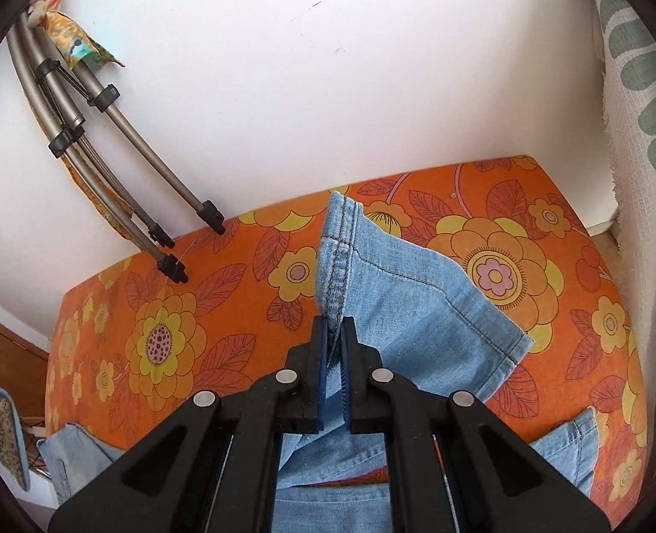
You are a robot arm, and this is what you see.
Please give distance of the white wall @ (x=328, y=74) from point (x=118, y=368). 48.8cm
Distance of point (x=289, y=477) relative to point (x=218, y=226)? 32.2cm
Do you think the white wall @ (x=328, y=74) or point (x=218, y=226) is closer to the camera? The white wall @ (x=328, y=74)
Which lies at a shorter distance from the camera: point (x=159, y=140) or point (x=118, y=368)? Point (x=159, y=140)
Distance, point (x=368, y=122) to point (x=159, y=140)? 25.0cm
